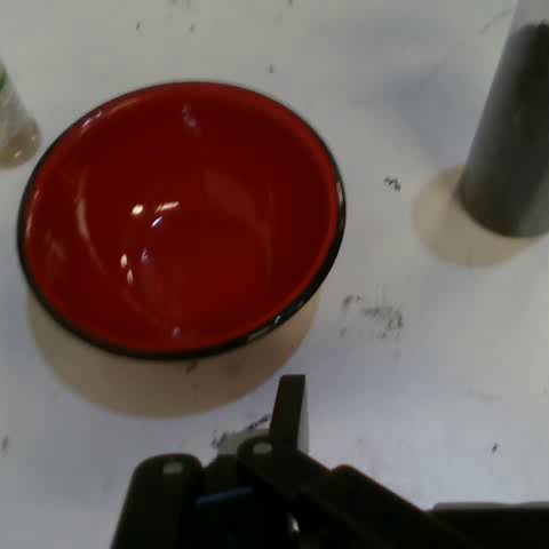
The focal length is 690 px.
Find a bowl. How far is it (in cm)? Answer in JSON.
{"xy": [180, 223], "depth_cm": 39.5}
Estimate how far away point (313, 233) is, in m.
0.348
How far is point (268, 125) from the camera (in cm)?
36.5
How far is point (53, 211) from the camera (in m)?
0.342
